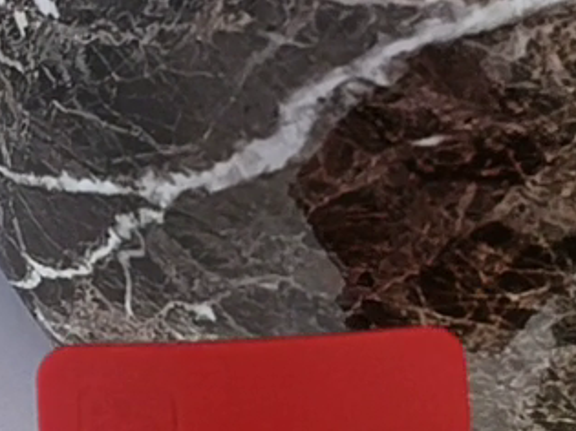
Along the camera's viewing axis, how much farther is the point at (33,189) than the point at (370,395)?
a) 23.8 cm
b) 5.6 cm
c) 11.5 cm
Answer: c
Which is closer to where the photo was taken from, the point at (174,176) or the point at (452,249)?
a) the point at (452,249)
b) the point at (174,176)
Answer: a
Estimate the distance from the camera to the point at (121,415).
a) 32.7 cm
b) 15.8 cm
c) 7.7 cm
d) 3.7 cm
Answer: c
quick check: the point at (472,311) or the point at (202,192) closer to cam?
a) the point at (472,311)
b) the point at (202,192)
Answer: a
